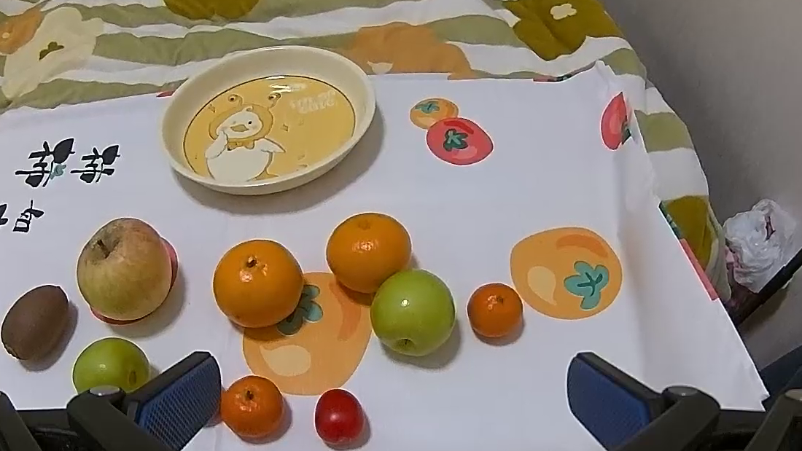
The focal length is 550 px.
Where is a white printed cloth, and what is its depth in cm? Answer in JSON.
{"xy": [527, 401], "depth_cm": 33.3}
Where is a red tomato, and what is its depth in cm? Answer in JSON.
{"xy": [339, 417], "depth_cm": 30.7}
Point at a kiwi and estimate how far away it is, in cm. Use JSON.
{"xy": [35, 322], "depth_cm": 33.6}
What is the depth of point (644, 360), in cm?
33.5
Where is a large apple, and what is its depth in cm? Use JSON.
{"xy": [124, 267], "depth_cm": 33.5}
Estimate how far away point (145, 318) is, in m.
0.375
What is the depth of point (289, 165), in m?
0.461
